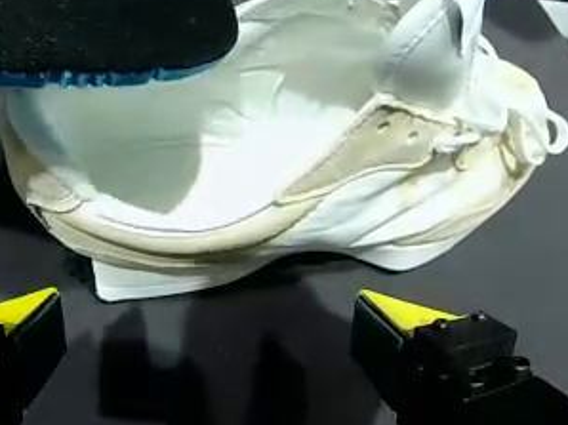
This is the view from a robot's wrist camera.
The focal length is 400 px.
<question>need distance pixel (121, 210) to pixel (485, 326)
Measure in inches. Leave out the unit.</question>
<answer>4.2</answer>
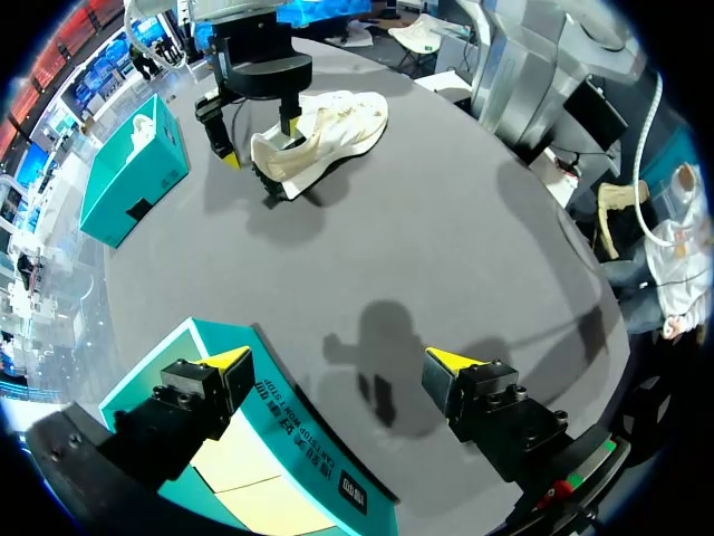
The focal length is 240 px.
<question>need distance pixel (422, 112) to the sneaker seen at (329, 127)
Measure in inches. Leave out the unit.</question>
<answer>10.2</answer>
